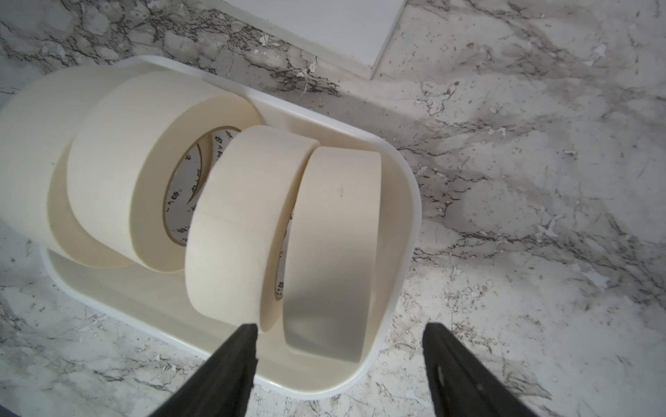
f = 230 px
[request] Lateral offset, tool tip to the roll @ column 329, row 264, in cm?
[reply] 0.7 centimeters to the left
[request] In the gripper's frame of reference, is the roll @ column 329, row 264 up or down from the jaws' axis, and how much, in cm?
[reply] 2.3 centimeters up
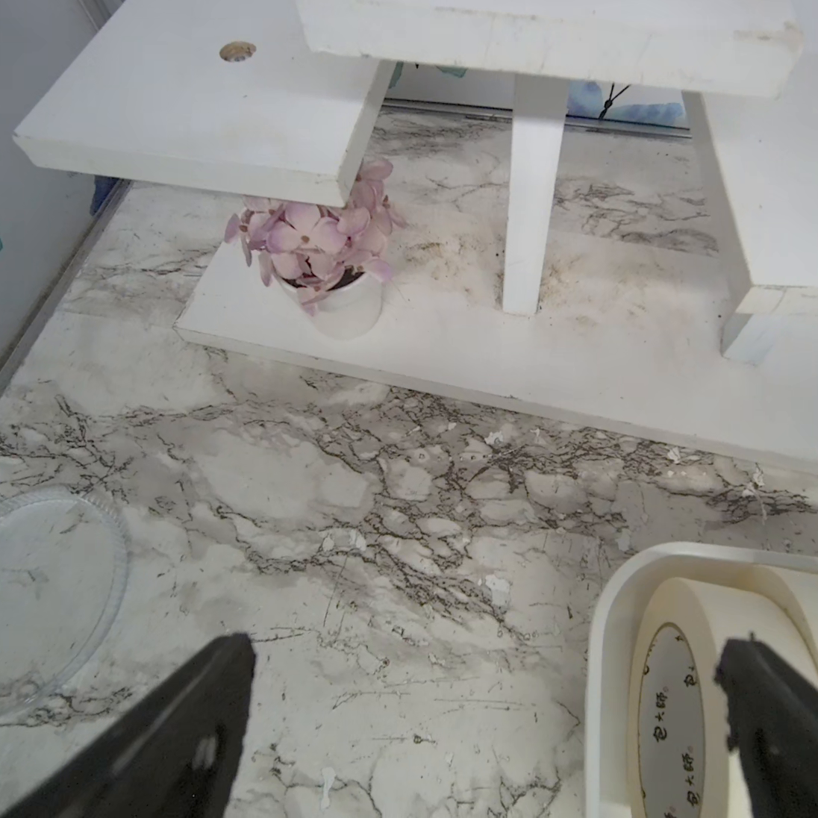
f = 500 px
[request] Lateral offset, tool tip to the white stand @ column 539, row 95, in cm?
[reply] 2.5 centimeters to the right
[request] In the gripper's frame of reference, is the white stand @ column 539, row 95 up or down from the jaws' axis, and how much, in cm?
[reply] 9.3 centimeters up
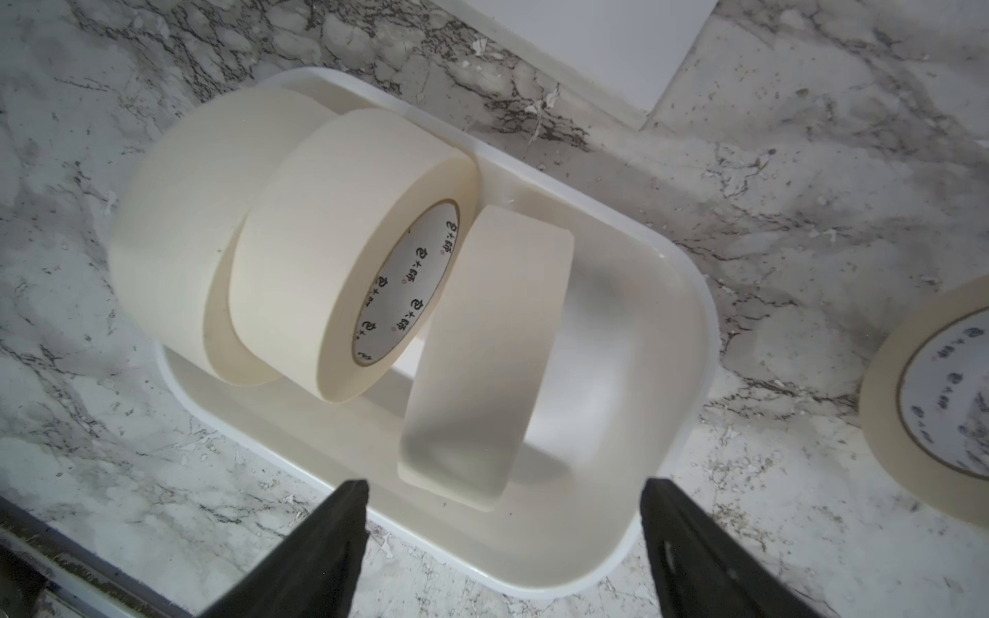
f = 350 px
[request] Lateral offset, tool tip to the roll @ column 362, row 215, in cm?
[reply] 4.6 centimeters to the left
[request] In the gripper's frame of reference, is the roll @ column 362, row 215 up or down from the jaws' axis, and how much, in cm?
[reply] 6.4 centimeters up
